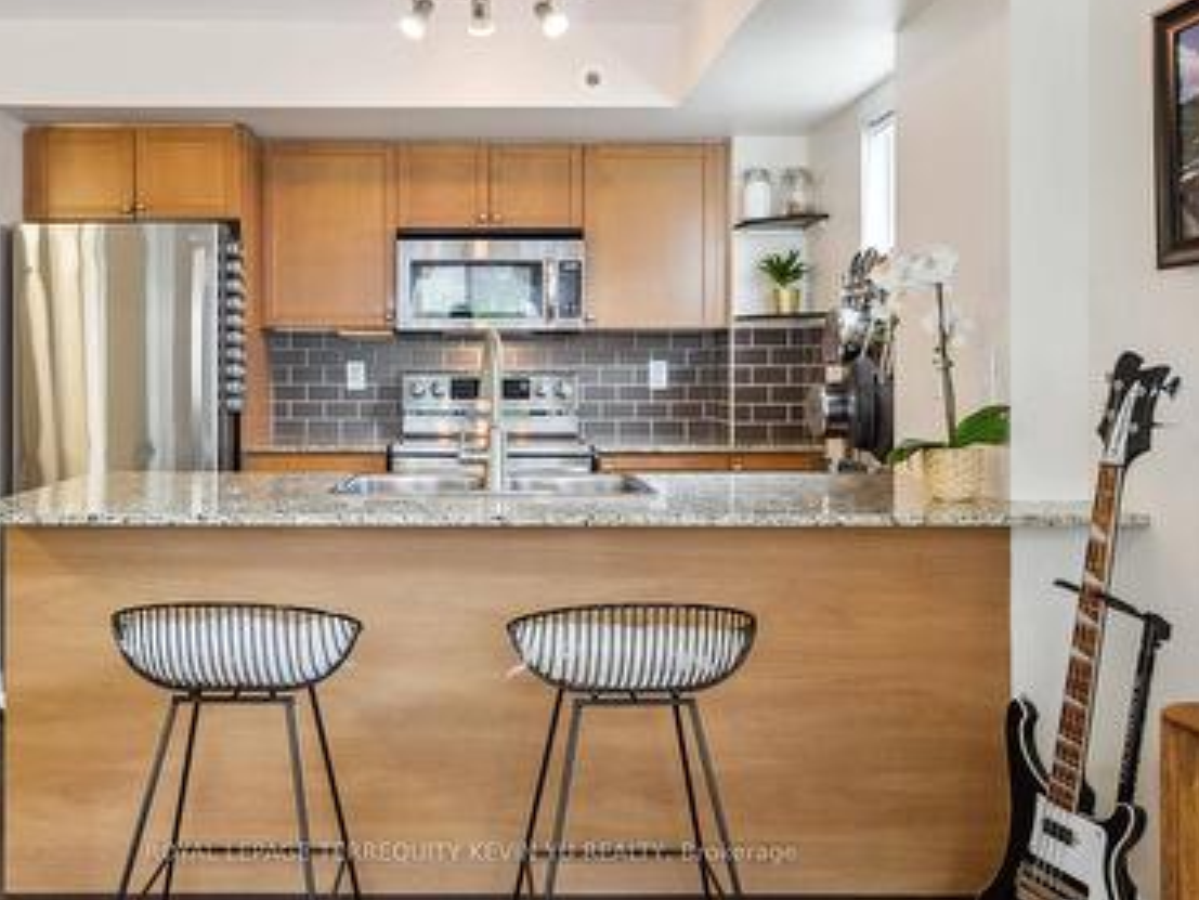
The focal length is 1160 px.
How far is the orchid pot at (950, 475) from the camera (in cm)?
264.1
